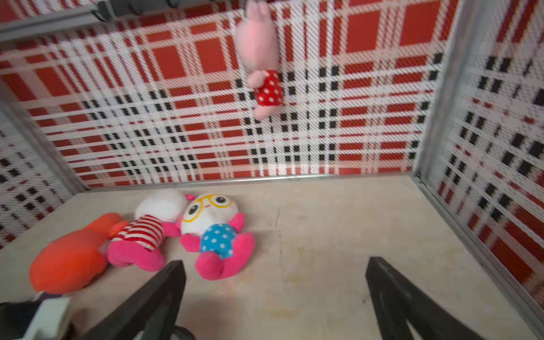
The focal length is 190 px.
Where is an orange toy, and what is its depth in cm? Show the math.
Pixel: (70, 262)
Endpoints: (68, 233), (93, 280)
Size in pixels = sqrt((93 - 68)**2 + (280 - 233)**2) = 53 px
Actual size ~ 9.9 cm
Depth = focal length * actual size / size in pixels = 190 * 9.9 / 53 = 35.5 cm
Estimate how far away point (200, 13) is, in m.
0.43
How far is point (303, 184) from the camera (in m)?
0.57
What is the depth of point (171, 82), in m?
0.53
